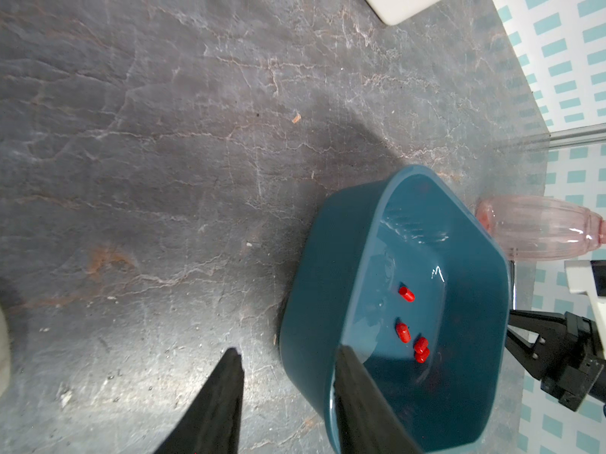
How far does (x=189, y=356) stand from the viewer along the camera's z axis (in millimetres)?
139

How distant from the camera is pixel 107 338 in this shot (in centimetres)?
11.5

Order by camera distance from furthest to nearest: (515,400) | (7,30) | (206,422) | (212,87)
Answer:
(515,400) → (212,87) → (7,30) → (206,422)

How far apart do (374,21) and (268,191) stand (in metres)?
0.181

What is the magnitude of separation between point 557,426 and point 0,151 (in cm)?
92.6

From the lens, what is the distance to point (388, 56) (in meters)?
0.241

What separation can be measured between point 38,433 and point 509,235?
0.491 meters

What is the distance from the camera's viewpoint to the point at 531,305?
0.609 metres

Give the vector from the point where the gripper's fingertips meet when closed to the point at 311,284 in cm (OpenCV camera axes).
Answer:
(1.2, -1.6, 5.8)

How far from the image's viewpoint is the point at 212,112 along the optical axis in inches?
5.55

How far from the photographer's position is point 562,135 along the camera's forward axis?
686 mm

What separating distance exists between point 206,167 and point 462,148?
34.5cm

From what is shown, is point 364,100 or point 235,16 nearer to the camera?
point 235,16

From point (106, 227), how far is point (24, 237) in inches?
1.10

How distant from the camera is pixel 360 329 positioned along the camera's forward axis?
0.748ft

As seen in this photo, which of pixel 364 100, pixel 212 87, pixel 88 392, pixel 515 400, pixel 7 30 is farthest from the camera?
pixel 515 400

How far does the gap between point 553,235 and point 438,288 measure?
161 mm

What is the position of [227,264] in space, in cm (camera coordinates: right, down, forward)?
(-4.6, 2.1, 15.1)

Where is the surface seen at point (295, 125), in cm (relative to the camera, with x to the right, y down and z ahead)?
(-0.6, -6.8, 17.8)

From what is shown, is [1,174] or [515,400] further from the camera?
[515,400]

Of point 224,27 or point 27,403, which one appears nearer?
point 27,403

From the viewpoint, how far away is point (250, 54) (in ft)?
0.505

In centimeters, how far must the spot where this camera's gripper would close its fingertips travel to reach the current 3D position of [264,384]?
9.4

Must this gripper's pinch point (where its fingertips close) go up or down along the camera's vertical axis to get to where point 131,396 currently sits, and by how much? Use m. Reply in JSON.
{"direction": "down", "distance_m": 0.032}

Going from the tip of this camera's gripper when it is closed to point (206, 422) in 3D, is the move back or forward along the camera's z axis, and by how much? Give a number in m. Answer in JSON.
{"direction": "back", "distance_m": 0.035}

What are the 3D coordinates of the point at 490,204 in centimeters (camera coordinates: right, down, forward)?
(28.0, -3.2, 40.5)

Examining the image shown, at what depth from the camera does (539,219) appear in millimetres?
346
